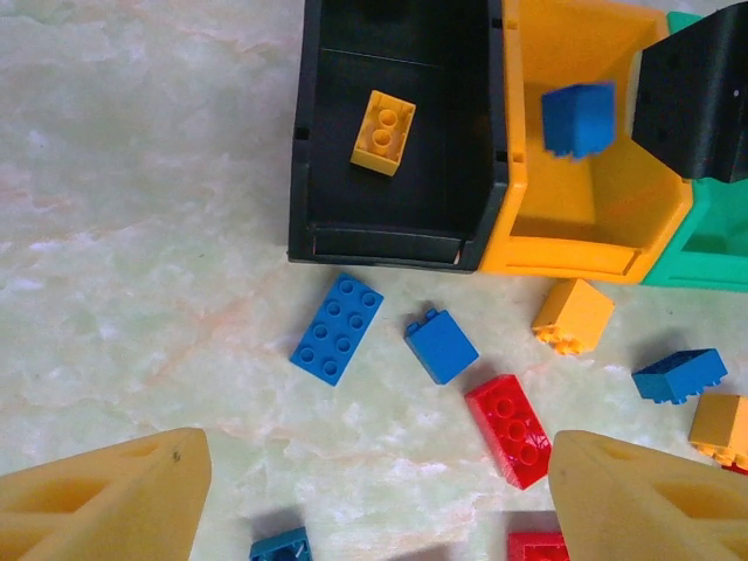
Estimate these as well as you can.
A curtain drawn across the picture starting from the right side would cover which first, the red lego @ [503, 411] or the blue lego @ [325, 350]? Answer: the red lego
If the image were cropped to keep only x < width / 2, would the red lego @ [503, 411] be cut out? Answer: yes
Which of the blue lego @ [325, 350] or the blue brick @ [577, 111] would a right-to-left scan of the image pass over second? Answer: the blue lego
